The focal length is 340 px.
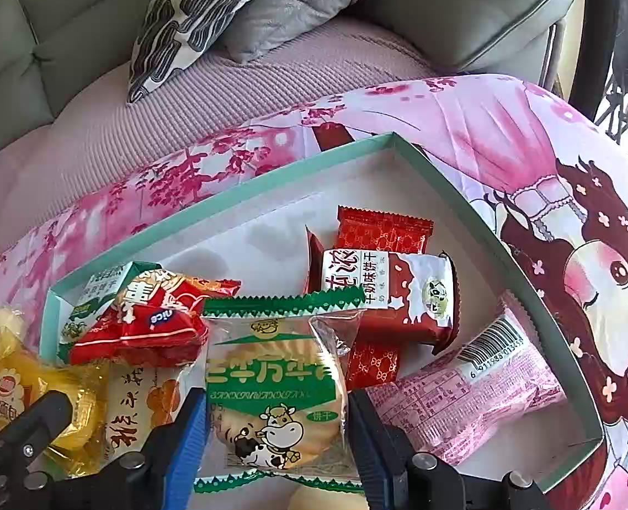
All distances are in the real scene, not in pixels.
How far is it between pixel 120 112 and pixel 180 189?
0.817ft

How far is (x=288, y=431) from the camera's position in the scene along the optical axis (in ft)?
0.318

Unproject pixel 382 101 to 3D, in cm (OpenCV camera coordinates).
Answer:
(6.8, -15.0, 30.2)

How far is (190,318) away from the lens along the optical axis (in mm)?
146

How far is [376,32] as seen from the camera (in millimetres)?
407

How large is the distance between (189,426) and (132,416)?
0.093 metres

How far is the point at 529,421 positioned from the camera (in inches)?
5.16

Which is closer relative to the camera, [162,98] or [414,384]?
[414,384]

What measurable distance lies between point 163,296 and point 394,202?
0.516ft

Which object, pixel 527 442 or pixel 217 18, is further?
pixel 217 18

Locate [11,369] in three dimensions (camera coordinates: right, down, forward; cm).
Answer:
(-14.9, 5.1, 11.1)

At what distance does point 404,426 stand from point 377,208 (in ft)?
0.475

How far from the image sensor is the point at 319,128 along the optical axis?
0.940 ft

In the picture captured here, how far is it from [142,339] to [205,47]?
0.417 m

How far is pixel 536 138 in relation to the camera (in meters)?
0.253

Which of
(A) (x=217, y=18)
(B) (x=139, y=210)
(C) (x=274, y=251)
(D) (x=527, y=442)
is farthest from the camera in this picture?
(A) (x=217, y=18)

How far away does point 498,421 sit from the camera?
0.369 feet

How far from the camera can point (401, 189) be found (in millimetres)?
229

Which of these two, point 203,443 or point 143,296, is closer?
point 203,443

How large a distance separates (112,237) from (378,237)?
0.221 metres

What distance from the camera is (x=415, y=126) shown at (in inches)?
10.81

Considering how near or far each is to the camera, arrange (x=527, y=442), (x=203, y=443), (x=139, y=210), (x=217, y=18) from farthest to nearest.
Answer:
(x=217, y=18) > (x=139, y=210) > (x=527, y=442) > (x=203, y=443)

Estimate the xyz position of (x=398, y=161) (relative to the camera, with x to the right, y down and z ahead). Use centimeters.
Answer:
(6.2, -6.8, 23.6)
